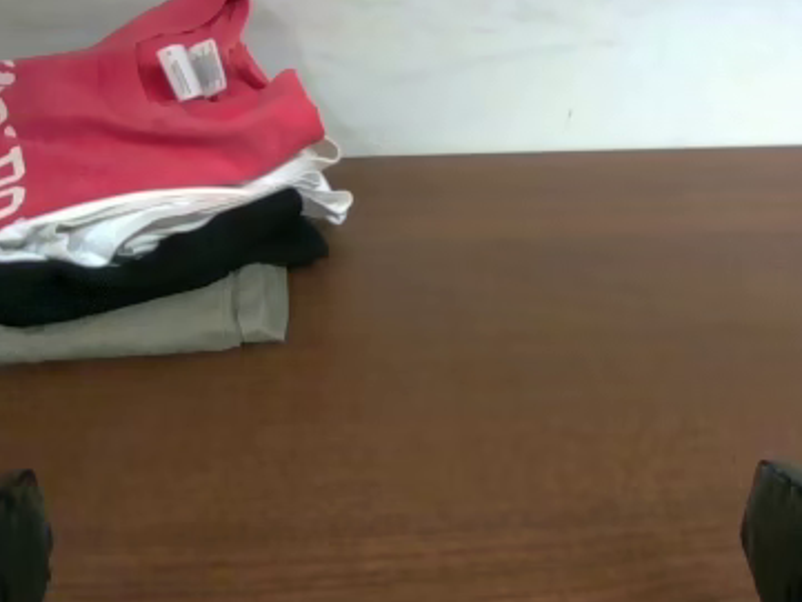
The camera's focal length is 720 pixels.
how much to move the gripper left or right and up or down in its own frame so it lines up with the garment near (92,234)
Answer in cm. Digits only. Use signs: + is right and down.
[-16.8, 9.3]
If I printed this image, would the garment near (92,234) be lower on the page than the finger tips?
no
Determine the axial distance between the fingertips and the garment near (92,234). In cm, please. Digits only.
28.2
